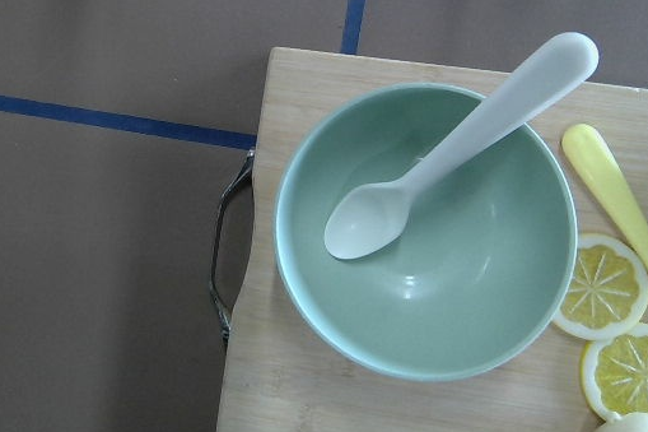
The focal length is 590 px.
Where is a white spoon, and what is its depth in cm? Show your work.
Location: (368, 218)
Opposite edges: (327, 249), (594, 46)
Size in the image = √((594 - 327)² + (249 - 46)²) = 335 px
Actual size ≈ 16.0 cm
Distance from the camera = focal length · actual size / size in the image = 590 · 16.0 / 335 = 28.2 cm
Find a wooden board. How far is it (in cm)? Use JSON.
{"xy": [292, 393], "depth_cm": 34.3}
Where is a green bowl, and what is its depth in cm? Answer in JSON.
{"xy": [447, 301], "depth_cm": 30.4}
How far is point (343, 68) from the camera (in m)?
0.35
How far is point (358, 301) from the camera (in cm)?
30.9
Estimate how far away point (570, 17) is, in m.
0.35
